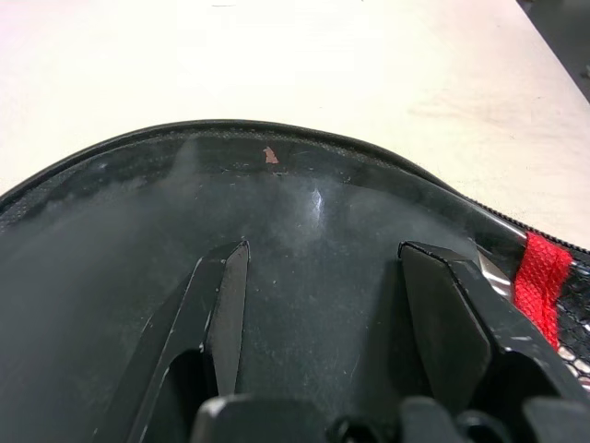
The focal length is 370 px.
point (314, 172) depth estimate: 13.5 cm
point (312, 247) depth value: 11.6 cm
foreground pick, point (340, 228) vs point (175, 127): point (340, 228)
point (383, 341) camera range: 9.6 cm
point (15, 189) camera range: 12.3 cm
depth reading for point (23, 365): 9.2 cm
